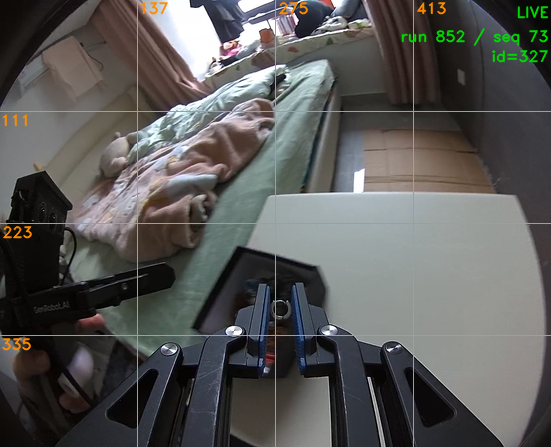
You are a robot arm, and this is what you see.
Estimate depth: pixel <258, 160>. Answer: Roughly 18.4 in
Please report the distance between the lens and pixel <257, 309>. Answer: Roughly 3.8 in
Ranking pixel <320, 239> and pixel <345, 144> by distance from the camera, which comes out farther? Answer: Pixel <345, 144>
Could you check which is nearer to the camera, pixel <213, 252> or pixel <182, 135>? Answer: Pixel <213, 252>
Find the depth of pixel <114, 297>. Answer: Roughly 3.8 in
